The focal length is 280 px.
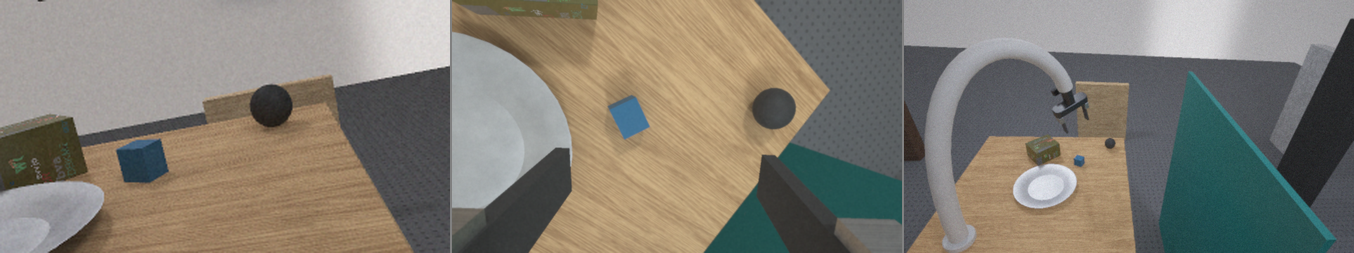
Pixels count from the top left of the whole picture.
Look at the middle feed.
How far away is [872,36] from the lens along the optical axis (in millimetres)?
1367

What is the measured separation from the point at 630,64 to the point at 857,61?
1411 mm

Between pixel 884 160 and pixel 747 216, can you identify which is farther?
pixel 884 160

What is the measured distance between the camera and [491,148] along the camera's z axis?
30.8 centimetres

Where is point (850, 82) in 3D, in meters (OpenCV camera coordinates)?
(0.847, -0.215, 1.378)

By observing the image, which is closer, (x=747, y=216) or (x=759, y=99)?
(x=759, y=99)

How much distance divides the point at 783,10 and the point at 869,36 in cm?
50.5

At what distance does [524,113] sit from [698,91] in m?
0.206

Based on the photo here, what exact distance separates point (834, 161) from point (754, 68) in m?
0.459

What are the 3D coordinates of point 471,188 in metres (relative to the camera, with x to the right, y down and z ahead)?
(-0.226, 0.067, 0.309)

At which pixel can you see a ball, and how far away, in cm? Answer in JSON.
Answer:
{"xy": [774, 108], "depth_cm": 34.8}

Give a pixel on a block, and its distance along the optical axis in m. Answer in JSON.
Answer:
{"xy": [629, 116], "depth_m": 0.311}

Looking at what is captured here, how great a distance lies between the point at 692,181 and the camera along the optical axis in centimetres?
39.1

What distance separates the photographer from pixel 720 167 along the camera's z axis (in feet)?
1.310

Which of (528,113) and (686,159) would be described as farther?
(686,159)

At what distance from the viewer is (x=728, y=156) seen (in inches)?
15.74

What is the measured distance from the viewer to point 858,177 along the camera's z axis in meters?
0.627

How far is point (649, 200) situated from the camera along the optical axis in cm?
37.7

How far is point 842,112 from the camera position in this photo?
1398 mm
